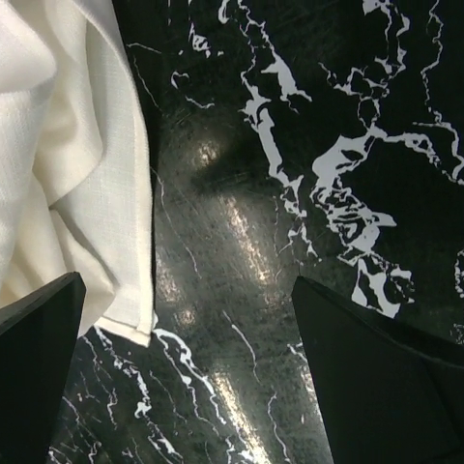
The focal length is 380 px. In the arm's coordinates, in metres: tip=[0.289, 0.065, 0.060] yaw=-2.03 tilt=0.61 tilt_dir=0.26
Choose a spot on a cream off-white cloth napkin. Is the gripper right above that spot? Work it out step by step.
Cream off-white cloth napkin: pixel (14, 178)
Going straight down, the gripper lands at: (225, 237)
Gap right in the picture: about -0.075 m
Gap up in the picture: about 0.038 m
Picture right, in the arm's axes = (cos(yaw), sin(yaw)) = (cos(-2.03), sin(-2.03)) = (-0.443, -0.896)
Picture up, in the arm's axes = (-sin(yaw), cos(yaw)) = (0.896, -0.443)
Move = gap right * picture right + gap up * picture up = -0.075 * (-0.443, -0.896) + 0.038 * (0.896, -0.443) = (0.067, 0.050) m
Target = tip + move = (0.289, 0.065) + (0.067, 0.050) = (0.356, 0.115) m
Distance to move = sqrt(0.067^2 + 0.050^2) = 0.084 m
Lined up (within 0.02 m)? 0.084 >= 0.02, so no
